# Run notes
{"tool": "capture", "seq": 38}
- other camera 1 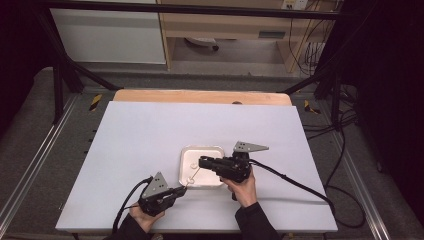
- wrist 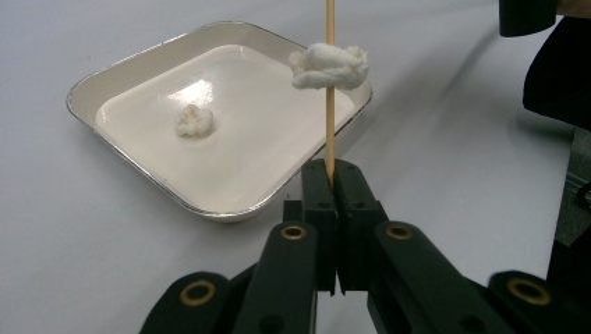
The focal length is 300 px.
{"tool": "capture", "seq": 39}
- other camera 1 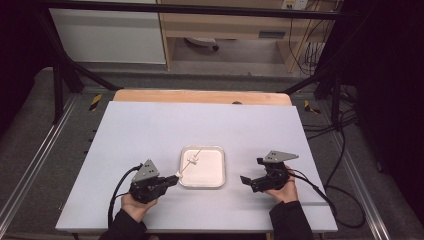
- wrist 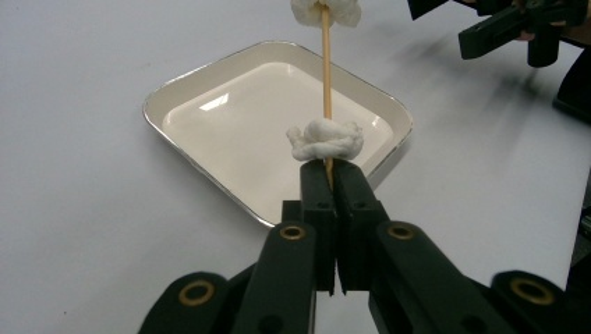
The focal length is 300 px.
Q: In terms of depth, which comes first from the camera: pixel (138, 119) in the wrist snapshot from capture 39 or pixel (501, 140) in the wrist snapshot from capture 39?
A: pixel (138, 119) in the wrist snapshot from capture 39
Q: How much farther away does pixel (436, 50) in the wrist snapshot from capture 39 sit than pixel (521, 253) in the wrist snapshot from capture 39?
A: 15.7 centimetres
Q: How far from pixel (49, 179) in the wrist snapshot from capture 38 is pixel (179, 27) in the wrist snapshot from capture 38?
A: 18.2 centimetres
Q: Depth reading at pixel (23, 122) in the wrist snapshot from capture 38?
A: 18.6 centimetres
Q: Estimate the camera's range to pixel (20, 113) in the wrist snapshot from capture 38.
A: 19.2 centimetres
